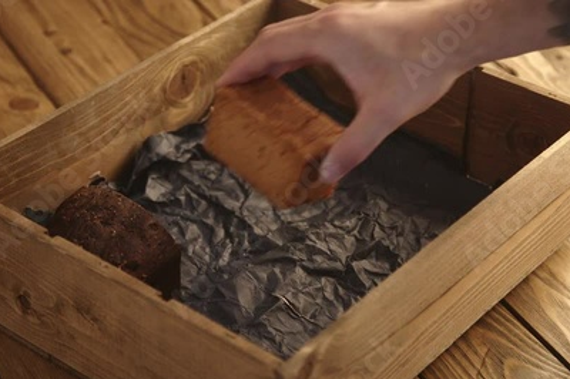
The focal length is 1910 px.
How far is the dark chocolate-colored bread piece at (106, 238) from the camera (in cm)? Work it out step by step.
Opposite edges: (53, 213), (180, 283)
Actual size ≈ 12.6 cm
Size in the image = √((180 − 53)² + (283 − 213)²) = 145 px
Depth = focal length × actual size ÷ size in the image = 1910 × 12.6 ÷ 145 = 166.0 cm
